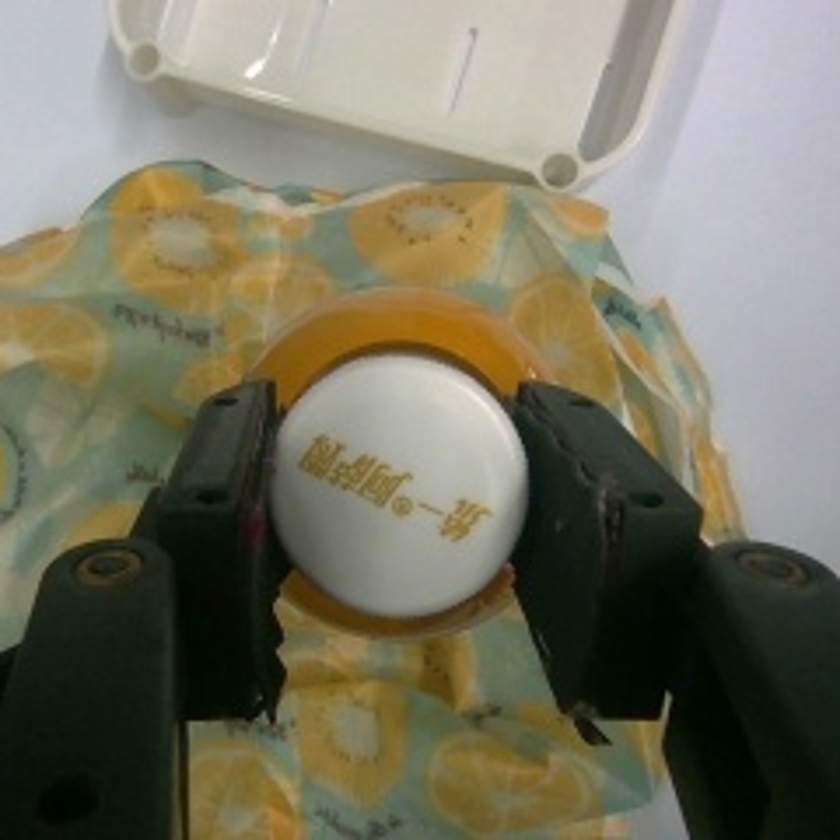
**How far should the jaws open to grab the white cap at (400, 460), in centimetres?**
Looks like 3.0 centimetres.

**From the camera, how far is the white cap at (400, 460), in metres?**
It's 0.090 metres away.

